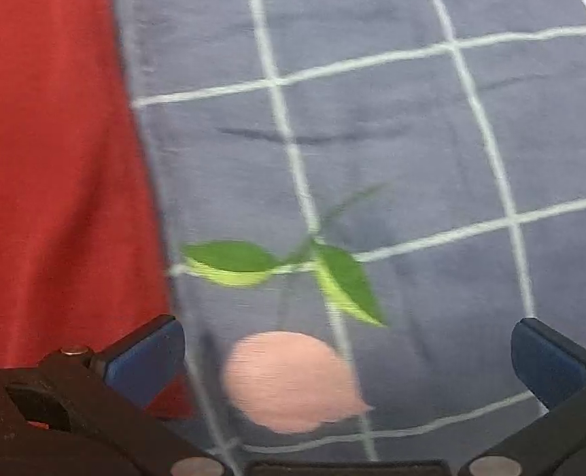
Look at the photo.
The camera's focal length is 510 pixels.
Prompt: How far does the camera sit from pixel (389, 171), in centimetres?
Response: Roughly 17.6 cm

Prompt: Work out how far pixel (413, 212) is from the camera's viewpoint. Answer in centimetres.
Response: Roughly 17.5 cm

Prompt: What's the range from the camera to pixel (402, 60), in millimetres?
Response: Roughly 178 mm

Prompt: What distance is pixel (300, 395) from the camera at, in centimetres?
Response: Roughly 17.8 cm

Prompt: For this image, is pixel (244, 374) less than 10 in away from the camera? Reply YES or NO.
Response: YES

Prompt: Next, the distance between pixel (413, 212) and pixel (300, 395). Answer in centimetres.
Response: Roughly 7.7 cm

